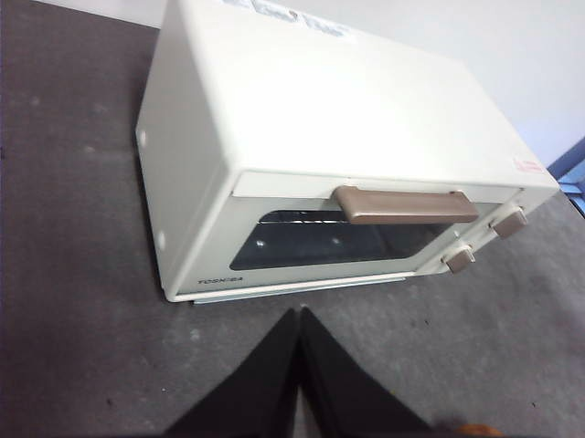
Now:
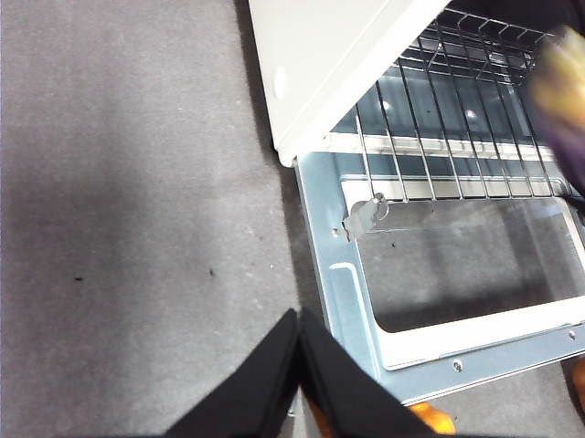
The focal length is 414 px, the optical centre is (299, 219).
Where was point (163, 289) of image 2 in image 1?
[64, 422]
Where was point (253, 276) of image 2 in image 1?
[146, 400]
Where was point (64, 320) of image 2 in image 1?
out of view
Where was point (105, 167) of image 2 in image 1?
[18, 322]
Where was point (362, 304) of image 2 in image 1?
hidden
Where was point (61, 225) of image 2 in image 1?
out of view
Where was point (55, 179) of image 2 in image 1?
out of view
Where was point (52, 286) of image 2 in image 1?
out of view
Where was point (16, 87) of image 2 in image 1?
out of view
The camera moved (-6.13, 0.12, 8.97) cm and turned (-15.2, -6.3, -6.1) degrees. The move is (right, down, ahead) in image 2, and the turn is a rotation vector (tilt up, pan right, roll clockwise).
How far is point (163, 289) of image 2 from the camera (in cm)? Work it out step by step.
Match in image 1: (64, 422)
Lens distortion: small
With the camera's turn undone = (64, 422) rotated by (15.2, 6.3, 6.1) degrees = (124, 272)
Parallax in x = 124 - 163 = -39 px
Pixels from centre = 124 - 299 = -175 px
Depth = (focal length * move right - pixels from centre * move ahead) / parallax = (414 * (-6.13) - (-175) * 8.97) / (-39) = (-2537.82 - (-1569.75)) / (-39) = -968.07 / (-39) = 24.8 cm
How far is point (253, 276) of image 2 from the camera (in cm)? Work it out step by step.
Match in image 1: (146, 400)
Lens distortion: small
With the camera's turn undone = (146, 400) rotated by (15.2, 6.3, 6.1) degrees = (194, 264)
Parallax in x = 194 - 253 = -59 px
Pixels from centre = 194 - 299 = -105 px
Depth = (focal length * move right - pixels from centre * move ahead) / parallax = (414 * (-6.13) - (-105) * 8.97) / (-59) = (-2537.82 - (-941.85)) / (-59) = -1595.97 / (-59) = 27.1 cm
